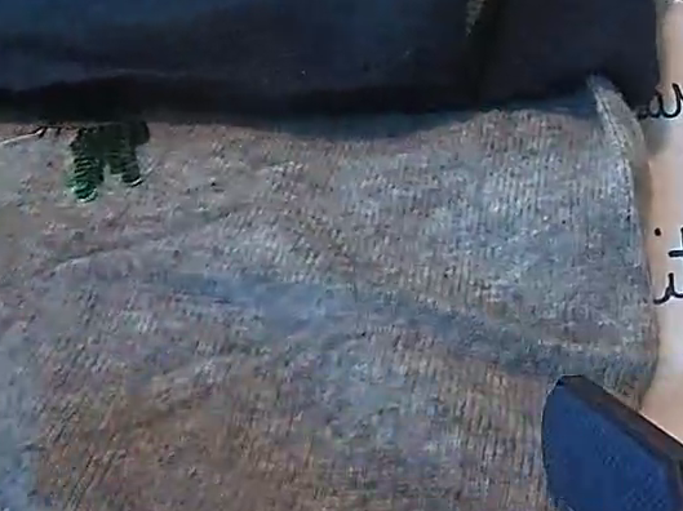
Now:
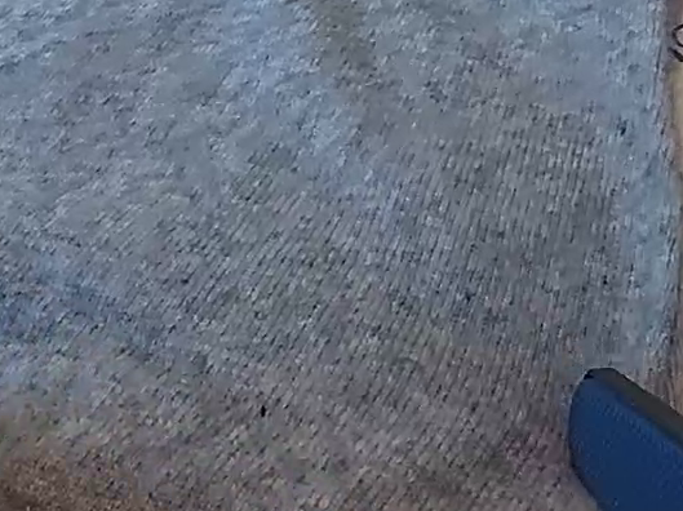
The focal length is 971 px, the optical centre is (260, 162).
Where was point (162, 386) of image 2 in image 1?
out of view
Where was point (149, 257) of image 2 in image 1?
out of view
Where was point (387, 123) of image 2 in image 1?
out of view
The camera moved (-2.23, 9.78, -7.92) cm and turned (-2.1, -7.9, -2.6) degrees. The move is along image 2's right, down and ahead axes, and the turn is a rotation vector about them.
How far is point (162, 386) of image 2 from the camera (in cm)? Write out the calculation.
In image 1: out of view, so can't triangulate
Depth ≈ 15.4 cm
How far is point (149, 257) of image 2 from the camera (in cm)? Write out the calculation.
In image 1: out of view, so can't triangulate
Depth ≈ 17.9 cm
